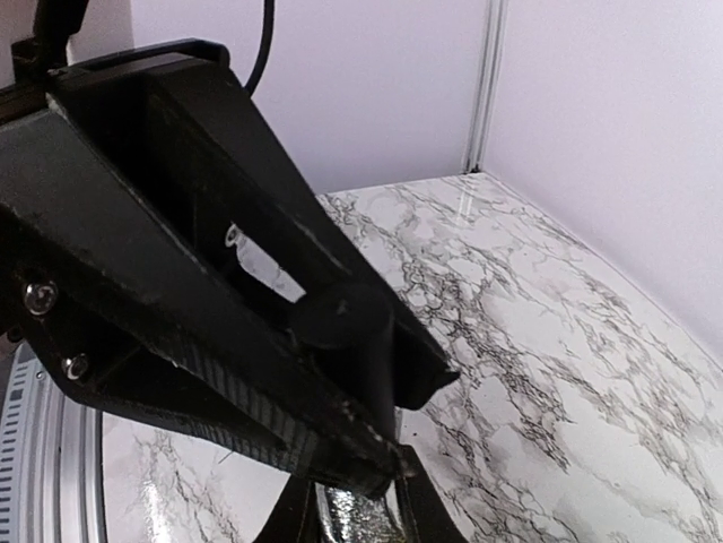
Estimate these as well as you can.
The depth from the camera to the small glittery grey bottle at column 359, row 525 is 6cm.
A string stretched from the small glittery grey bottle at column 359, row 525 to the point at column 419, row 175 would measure 80cm.
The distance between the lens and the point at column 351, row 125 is 68cm.
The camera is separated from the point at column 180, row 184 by 7cm.
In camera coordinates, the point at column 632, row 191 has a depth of 49cm.
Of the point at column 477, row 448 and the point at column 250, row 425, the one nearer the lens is the point at column 250, row 425.
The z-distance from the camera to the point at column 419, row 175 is 81cm.
